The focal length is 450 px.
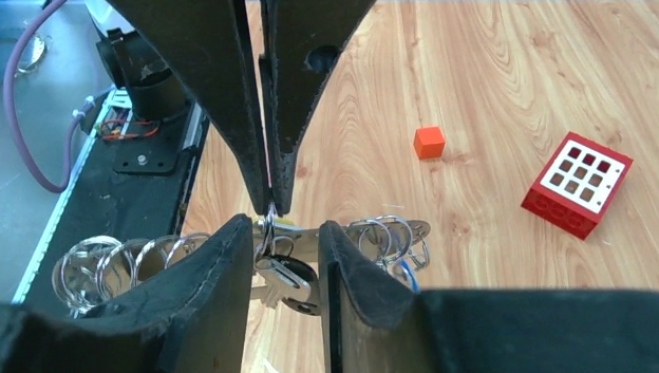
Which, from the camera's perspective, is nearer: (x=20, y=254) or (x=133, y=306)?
(x=133, y=306)

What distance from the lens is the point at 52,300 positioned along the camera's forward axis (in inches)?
15.78

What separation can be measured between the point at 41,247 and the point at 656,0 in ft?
2.890

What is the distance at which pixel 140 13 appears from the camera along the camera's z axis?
71 mm

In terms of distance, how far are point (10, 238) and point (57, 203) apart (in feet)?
0.180

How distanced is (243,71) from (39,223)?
452mm

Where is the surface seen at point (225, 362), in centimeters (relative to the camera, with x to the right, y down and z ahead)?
(-2.4, 4.0, 10.4)

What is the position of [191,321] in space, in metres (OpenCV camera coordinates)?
(-0.023, 0.022, 0.073)

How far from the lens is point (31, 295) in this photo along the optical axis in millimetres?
402

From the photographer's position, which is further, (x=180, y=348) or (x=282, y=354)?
(x=282, y=354)

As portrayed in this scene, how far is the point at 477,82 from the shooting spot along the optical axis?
58.1cm

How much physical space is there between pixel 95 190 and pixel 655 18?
0.782m

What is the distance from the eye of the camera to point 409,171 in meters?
0.494

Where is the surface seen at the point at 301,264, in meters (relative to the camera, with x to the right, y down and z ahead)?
(-0.011, 0.029, 0.172)

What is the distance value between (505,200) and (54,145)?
510 mm

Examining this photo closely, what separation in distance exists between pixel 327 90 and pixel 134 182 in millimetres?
258

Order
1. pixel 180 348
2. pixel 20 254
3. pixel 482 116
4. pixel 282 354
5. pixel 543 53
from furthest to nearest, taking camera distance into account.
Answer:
1. pixel 543 53
2. pixel 482 116
3. pixel 20 254
4. pixel 282 354
5. pixel 180 348

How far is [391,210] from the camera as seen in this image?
0.464 m

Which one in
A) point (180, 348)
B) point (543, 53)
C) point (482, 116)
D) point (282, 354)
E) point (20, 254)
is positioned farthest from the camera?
point (543, 53)

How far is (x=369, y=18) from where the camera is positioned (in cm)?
66.8

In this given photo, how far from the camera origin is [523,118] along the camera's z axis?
0.543 m

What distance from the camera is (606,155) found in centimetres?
46.4

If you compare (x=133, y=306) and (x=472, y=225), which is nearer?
(x=133, y=306)
